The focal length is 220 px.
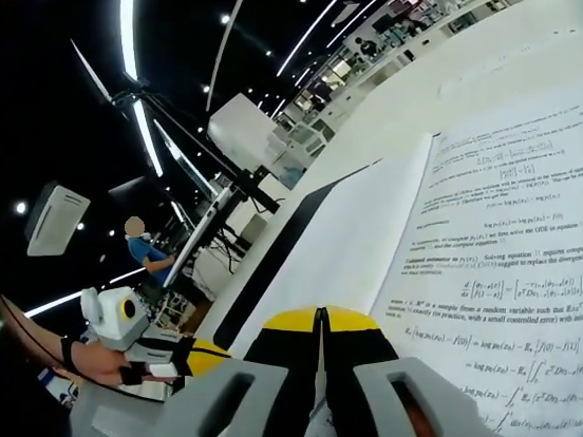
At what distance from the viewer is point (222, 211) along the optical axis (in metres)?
0.496

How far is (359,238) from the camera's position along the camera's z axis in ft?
0.580

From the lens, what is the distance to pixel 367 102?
27.30 inches

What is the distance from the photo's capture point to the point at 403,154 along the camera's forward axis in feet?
0.675

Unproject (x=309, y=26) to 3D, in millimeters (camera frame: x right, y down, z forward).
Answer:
(275, -4488, 3802)

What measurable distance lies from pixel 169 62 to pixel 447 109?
11.974 feet

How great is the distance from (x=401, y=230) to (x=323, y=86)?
17.402ft

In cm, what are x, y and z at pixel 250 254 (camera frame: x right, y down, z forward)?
(-9.2, 8.2, 49.3)

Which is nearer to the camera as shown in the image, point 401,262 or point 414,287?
point 414,287

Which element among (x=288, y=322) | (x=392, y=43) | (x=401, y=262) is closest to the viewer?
(x=288, y=322)

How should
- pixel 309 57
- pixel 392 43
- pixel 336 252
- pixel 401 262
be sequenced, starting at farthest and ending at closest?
pixel 309 57
pixel 392 43
pixel 336 252
pixel 401 262

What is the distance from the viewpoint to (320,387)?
9.9 cm

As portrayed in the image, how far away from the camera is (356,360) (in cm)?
6.2

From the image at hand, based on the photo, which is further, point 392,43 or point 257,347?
point 392,43

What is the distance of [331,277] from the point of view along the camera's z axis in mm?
172

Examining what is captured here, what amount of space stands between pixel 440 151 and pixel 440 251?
0.326ft

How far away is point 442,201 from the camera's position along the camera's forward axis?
0.382 feet

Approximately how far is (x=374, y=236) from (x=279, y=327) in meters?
0.105

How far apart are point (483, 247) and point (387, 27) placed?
5.994m

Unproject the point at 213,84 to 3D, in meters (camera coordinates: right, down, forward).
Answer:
(-1.510, -2.434, 3.432)

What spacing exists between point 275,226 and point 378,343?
1.382 feet

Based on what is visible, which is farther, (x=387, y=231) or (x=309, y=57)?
(x=309, y=57)

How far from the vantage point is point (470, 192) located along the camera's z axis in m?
0.098
